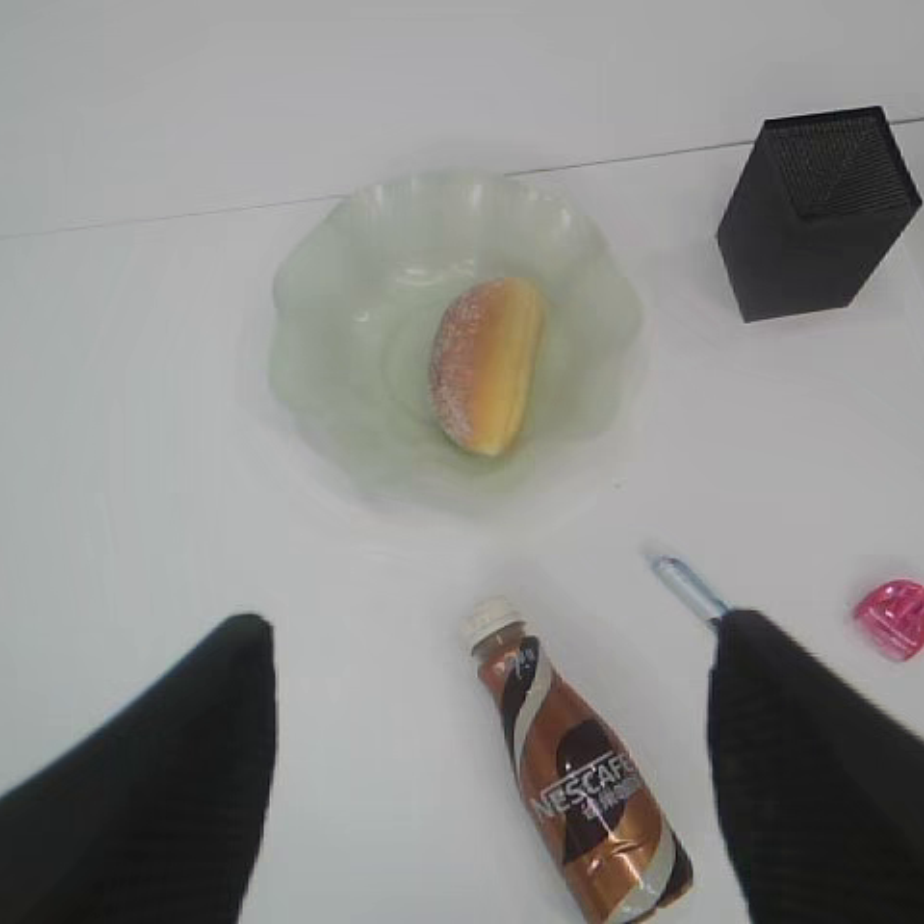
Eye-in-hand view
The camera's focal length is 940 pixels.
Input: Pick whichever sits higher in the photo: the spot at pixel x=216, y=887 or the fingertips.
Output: The fingertips
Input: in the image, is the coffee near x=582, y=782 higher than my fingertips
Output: No
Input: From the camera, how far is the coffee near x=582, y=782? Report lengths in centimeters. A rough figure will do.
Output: 45 centimetres
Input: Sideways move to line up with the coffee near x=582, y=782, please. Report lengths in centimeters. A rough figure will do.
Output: Right by 5 centimetres
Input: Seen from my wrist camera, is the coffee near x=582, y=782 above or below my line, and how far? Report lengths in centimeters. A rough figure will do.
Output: Down by 25 centimetres
